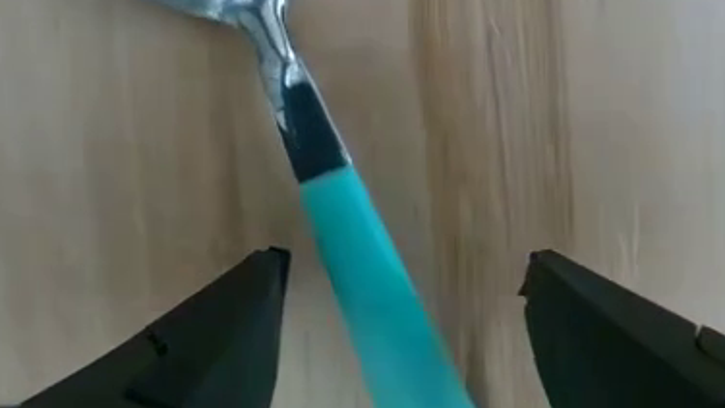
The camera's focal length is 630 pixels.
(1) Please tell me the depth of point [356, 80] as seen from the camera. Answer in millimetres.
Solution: 107 millimeters.
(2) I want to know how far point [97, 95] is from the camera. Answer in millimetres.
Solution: 106 millimeters.
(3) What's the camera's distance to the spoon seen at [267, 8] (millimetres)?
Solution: 103 millimeters.
